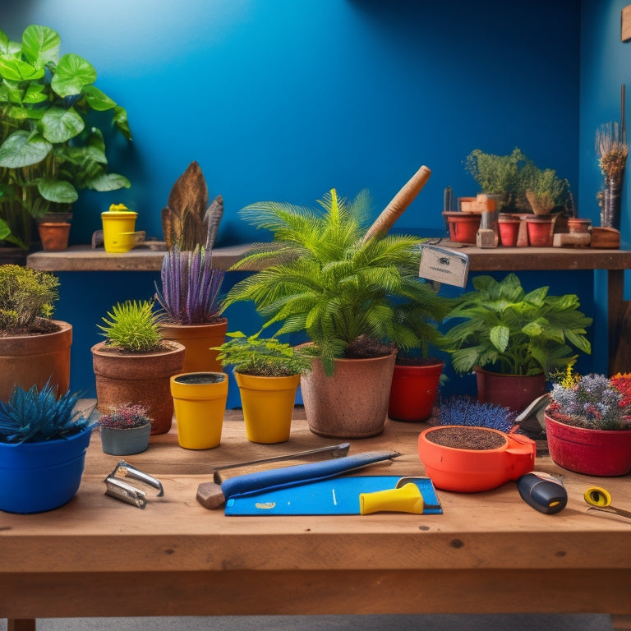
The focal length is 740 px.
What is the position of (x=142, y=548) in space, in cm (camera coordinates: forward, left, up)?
(103, 24, -32)

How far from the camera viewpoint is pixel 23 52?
9.40 ft

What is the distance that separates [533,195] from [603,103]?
0.45 m

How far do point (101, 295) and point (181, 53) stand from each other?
1.04 meters

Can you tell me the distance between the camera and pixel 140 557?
3.38 ft

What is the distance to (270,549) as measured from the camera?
1.03 metres

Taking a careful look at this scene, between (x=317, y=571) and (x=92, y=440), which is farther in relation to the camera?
(x=92, y=440)

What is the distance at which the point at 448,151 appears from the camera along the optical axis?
298cm

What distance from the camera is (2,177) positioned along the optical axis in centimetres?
288

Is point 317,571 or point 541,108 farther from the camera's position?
point 541,108

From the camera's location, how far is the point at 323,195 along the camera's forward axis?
3041mm

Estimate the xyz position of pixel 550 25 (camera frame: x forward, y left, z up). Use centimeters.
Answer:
(291, -92, 114)

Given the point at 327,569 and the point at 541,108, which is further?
the point at 541,108

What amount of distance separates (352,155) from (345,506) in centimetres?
211

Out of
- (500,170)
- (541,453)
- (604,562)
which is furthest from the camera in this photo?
(500,170)

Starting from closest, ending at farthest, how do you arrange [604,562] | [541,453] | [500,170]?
[604,562], [541,453], [500,170]

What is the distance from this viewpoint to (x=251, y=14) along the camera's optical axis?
2953 mm

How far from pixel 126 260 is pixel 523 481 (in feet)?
6.01

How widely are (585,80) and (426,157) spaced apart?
67 centimetres

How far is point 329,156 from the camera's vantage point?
3012 millimetres

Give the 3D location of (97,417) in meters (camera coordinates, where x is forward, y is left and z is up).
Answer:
(1.57, 0.46, -0.22)

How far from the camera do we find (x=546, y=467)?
129 centimetres

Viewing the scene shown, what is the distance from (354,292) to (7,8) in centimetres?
235
